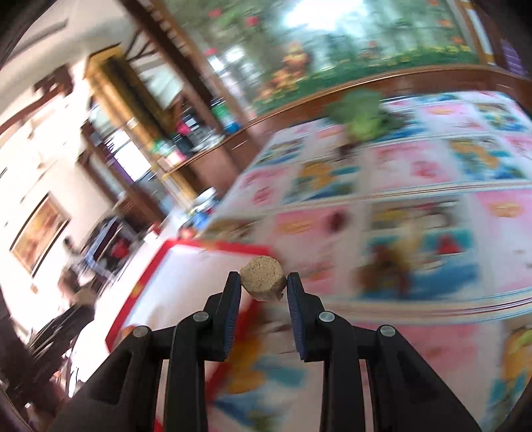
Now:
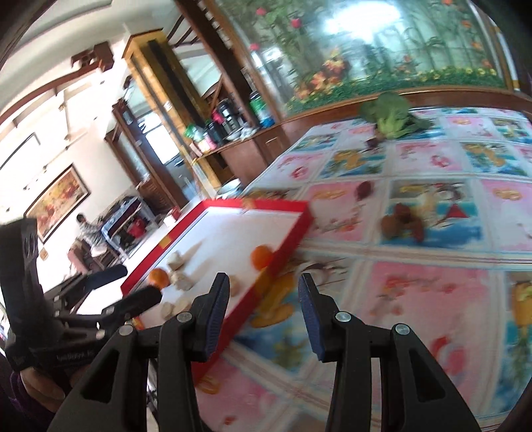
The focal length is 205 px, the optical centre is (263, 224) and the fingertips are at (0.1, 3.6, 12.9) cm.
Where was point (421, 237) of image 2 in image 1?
[405, 287]
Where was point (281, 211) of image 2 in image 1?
[243, 253]
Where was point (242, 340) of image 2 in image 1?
[221, 405]
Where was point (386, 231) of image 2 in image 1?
[362, 280]
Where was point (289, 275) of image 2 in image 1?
[256, 339]
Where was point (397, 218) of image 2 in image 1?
[376, 260]
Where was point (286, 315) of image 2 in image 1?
[256, 383]
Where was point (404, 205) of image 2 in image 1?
[384, 240]
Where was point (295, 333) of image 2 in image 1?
[266, 402]
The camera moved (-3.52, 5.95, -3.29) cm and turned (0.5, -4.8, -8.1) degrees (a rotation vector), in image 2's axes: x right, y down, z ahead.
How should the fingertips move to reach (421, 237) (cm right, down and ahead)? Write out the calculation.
Match in image 1: (405, 287)
Lens distortion: too large to triangulate
Depth ≈ 16.0 cm
Right of the camera ≈ 15.7 cm
Down from the camera ≈ 1.3 cm
Offset = (right, down, depth) - fingertips = (15.7, 1.3, 16.0) - (0.1, 3.6, 12.9) = (15.6, -2.3, 3.1) cm
Would the fingertips close on that exact spot? no
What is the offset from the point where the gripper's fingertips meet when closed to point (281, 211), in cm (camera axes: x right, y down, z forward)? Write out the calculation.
Match in image 1: (243, 253)
Lens distortion: small
Without the rotation = (243, 253) rotated by (-0.5, 4.8, 8.1) degrees = (256, 253)
Shift in y = 253 - 211 = 42 px
Pixels from centre = 253 - 224 = 29 px
Depth = (focal length · move down - pixels from centre · move ahead) / shift = (205 · 5.95 - 29 · (-3.29)) / 42 = (1219.75 - (-95.41)) / 42 = 1315.16 / 42 = 31.3 cm
Right of the camera = (x - centre x) · depth / focal length = (281 - 263) · 31.3 / 205 = 2.7 cm
Down from the camera = (y - centre y) · depth / focal length = (211 - 224) · 31.3 / 205 = -2.0 cm
Offset = (right, down, depth) - fingertips = (2.7, -2.0, 31.3) - (0.1, 3.6, 12.9) = (2.6, -5.6, 18.4) cm
Would the fingertips close on that exact spot? no
